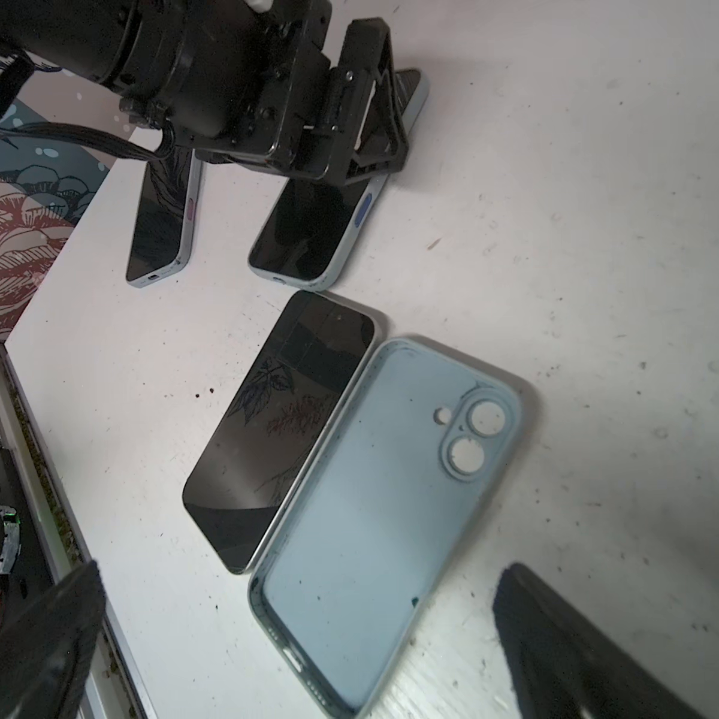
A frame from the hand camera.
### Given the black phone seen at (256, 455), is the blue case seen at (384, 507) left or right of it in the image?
Right.

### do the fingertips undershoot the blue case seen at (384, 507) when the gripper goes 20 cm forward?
No.

